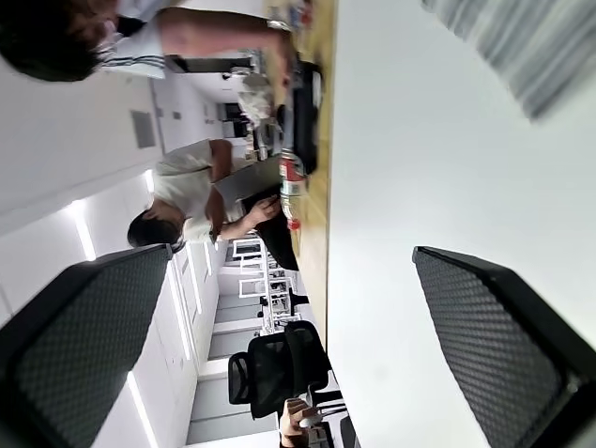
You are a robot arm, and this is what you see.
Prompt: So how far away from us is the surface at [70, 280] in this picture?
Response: ~6.0 centimetres

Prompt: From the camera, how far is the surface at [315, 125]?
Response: ~53.8 centimetres

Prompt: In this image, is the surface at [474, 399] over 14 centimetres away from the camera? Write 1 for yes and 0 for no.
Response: 0

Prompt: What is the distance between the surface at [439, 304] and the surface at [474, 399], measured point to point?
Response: ~2.4 centimetres

